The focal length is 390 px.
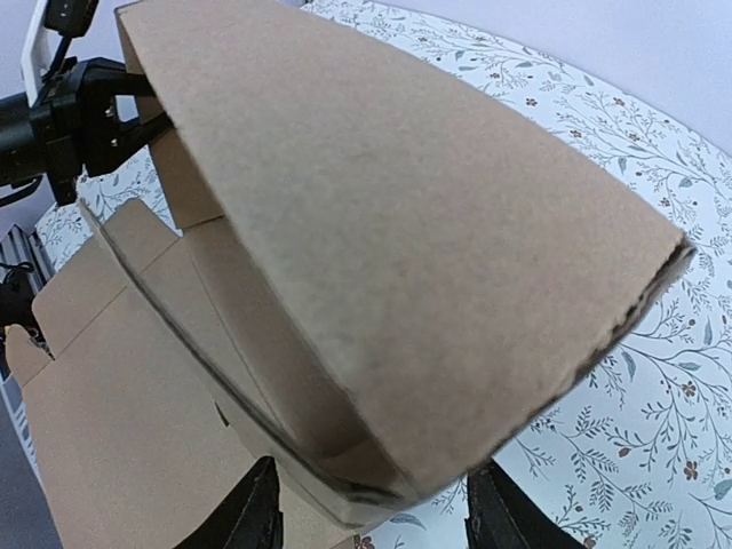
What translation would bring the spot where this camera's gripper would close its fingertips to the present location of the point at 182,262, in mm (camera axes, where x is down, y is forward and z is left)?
(-60, 189, 146)

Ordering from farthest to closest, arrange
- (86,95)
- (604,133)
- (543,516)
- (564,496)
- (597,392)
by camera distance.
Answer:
(604,133) → (597,392) → (564,496) → (86,95) → (543,516)

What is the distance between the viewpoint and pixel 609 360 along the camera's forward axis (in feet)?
0.951

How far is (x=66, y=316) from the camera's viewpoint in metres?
0.277

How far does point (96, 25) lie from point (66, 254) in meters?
0.352

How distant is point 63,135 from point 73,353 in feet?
0.666

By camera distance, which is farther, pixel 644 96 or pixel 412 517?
pixel 644 96

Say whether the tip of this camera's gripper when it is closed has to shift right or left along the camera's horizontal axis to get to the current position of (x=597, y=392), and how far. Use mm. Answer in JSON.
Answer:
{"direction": "right", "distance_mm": 192}

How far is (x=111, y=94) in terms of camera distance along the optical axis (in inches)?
6.85

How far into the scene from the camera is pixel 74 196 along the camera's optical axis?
0.602 ft

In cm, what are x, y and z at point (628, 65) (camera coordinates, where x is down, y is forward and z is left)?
(-29.7, 41.9, -37.5)

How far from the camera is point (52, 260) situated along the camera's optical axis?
1.363 feet

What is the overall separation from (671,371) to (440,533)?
0.817 ft

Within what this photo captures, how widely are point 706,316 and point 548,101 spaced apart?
329 mm

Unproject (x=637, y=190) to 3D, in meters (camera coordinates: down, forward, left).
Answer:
(-0.094, 0.368, -0.310)

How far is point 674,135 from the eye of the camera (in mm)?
403

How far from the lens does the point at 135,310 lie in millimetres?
286

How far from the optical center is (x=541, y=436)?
271mm

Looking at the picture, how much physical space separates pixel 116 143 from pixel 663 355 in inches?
18.21

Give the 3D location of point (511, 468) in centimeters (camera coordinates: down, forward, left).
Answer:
(15.2, 26.2, -11.2)

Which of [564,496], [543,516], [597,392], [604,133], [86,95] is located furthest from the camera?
[604,133]

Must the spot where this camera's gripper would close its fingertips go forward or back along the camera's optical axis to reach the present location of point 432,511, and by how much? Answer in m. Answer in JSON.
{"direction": "forward", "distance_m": 0.161}

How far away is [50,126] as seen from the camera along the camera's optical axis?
0.155 meters

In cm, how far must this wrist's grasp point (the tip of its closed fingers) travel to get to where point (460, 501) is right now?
21.4

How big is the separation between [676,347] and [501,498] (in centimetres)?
34.1

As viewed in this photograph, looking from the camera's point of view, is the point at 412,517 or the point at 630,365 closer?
the point at 412,517

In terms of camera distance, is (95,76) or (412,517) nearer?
(95,76)
